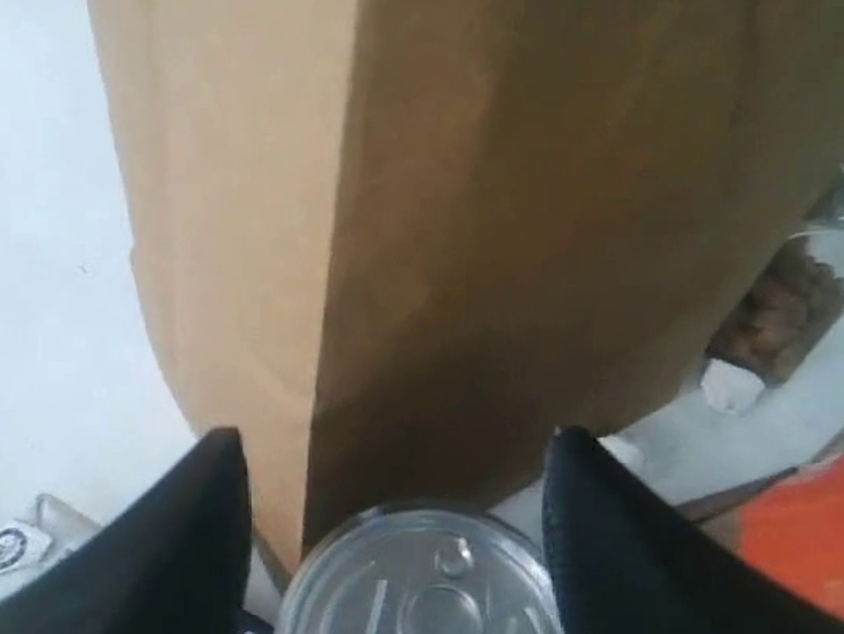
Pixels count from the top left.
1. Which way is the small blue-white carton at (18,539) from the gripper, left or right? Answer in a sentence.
That's left.
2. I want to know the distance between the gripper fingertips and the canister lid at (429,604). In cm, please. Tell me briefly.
7.9 cm, roughly.
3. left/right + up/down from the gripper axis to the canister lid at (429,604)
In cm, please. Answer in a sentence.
To center the canister lid at (429,604) on the tool axis, the gripper moves 0.9 cm right and 6.5 cm down.
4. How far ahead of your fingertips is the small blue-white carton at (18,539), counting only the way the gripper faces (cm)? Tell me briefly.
10.6 cm from the fingertips.
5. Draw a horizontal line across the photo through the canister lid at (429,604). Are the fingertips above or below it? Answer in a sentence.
The fingertips appear above the canister lid at (429,604) in the photo.
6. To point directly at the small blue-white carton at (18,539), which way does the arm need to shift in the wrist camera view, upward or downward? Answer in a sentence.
It has to go down to point at the small blue-white carton at (18,539).
